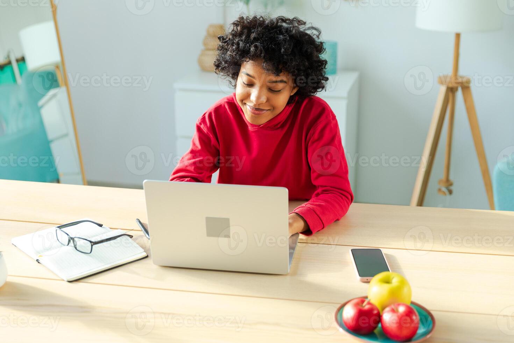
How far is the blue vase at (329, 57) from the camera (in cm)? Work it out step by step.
Endpoints: (330, 40), (329, 75)
Real size ≈ 17.8 cm
Size in the image = √((330 - 329)² + (75 - 40)²) = 35 px
Focal length ≈ 540 px
Distance from the camera = focal length · real size / size in the image = 540 · 17.8 / 35 = 274.6 cm
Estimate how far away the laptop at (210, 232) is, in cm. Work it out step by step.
Endpoints: (147, 227), (298, 235)
Real size ≈ 31.7 cm
Size in the image = √((298 - 147)² + (235 - 227)²) = 151 px
Distance from the camera = focal length · real size / size in the image = 540 · 31.7 / 151 = 113.4 cm
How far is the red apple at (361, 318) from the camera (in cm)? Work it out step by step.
Endpoints: (341, 316), (380, 316)
Real size ≈ 6.8 cm
Size in the image = 380 - 341 = 39 px
Distance from the camera = focal length · real size / size in the image = 540 · 6.8 / 39 = 94.2 cm
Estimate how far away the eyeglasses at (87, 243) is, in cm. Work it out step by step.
Endpoints: (55, 231), (132, 237)
Real size ≈ 18.5 cm
Size in the image = √((132 - 55)² + (237 - 231)²) = 77 px
Distance from the camera = focal length · real size / size in the image = 540 · 18.5 / 77 = 129.7 cm
